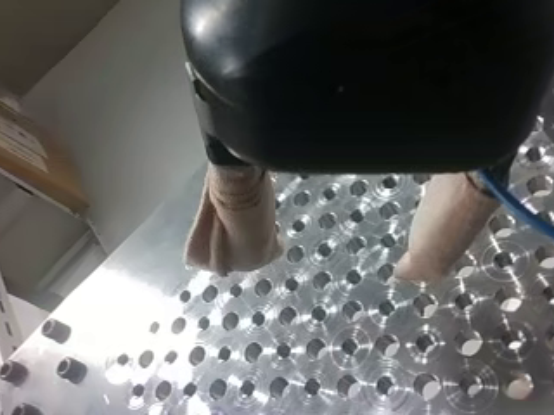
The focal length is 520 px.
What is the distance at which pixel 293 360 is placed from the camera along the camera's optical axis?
0.202 m

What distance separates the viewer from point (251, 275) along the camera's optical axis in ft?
0.767

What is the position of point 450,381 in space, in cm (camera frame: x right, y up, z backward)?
(5.7, -5.7, -16.8)

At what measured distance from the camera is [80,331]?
0.894ft

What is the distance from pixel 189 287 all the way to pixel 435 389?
4.92 inches

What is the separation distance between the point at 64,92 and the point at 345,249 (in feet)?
6.644

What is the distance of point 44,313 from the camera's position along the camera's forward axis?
0.866 metres

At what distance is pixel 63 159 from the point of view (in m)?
1.657

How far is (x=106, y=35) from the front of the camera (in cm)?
210.9

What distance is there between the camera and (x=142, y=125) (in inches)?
64.67

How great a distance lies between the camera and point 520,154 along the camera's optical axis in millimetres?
196

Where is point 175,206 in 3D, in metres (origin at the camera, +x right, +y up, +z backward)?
(-0.053, 0.000, -0.284)

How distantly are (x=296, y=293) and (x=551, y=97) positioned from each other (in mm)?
128

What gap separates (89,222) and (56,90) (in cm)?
80.9

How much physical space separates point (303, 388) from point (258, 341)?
0.030 meters

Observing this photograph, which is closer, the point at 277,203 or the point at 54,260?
the point at 277,203

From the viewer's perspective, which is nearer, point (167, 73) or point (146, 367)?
point (146, 367)

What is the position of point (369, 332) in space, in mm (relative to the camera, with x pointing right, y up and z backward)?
(34, -46, -191)

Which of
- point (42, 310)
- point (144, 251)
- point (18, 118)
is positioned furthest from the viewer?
point (18, 118)

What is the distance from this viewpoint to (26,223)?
1.393m

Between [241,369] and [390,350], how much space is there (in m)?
0.063

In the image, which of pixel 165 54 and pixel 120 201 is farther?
pixel 165 54

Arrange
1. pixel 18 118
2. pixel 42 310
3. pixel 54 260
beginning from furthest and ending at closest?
pixel 18 118
pixel 54 260
pixel 42 310
